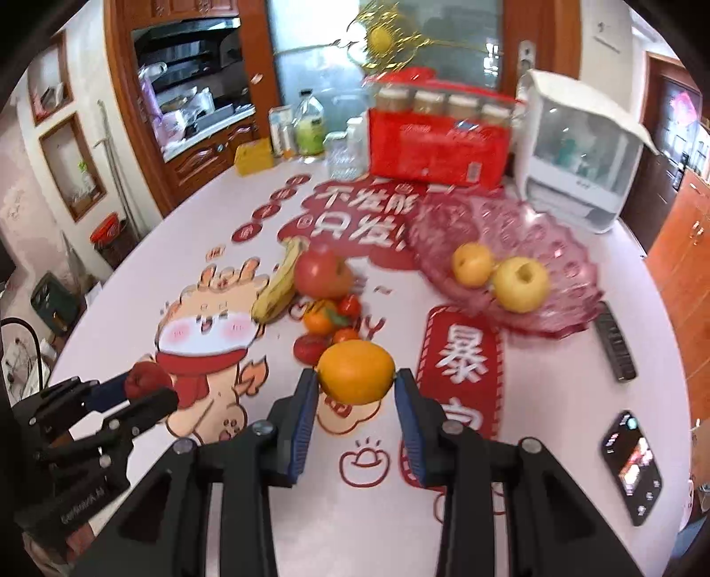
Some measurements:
**Give the depth of the yellow box @ (253, 158) relative to the camera. Reply in plain English.**
It's about 597 mm away.

**Give the depth of the yellow-orange fruit @ (473, 264) relative to the camera. Reply in plain English.**
It's about 296 mm away.

**Give the depth of the spot at pixel (509, 160) relative to the camera. Reply in plain English.**
It's about 502 mm away.

**Give the depth of the spot at pixel (559, 149) relative to the camera. Reply in plain English.**
It's about 341 mm away.

**Give the depth of the yellow apple @ (520, 284) relative to the camera. Reply in plain English.**
It's about 263 mm away.

**Give the depth of the big red apple @ (323, 273) relative to the camera. Reply in plain English.**
It's about 288 mm away.

**Now find how far the yellow-orange fruit @ (473, 264) is from the yellow box @ (253, 158). Reply in plain English.**
Best guess: 606 mm.

**Can you estimate how far the big red apple @ (323, 273) is from the tangerine @ (318, 318)? Reply in plain English.**
48 mm

